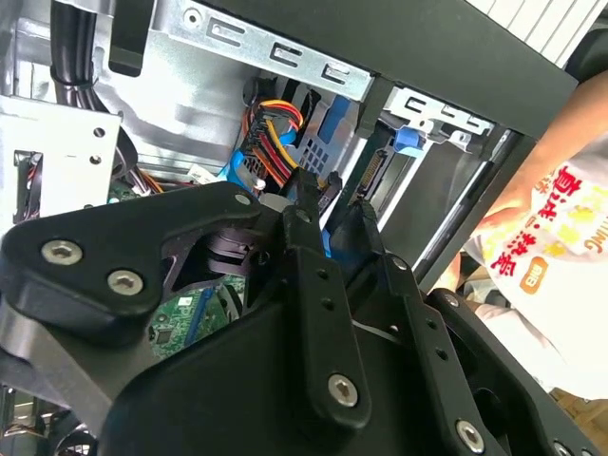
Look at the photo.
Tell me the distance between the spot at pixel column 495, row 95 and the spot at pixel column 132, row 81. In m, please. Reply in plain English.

Somewhere around 0.23 metres.

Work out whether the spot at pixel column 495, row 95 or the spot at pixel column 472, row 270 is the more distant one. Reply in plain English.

The spot at pixel column 472, row 270 is further away.

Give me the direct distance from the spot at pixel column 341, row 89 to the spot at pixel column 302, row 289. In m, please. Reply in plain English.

Roughly 0.09 metres in a straight line.

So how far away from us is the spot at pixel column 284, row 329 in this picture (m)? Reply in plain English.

It's 0.08 metres away.

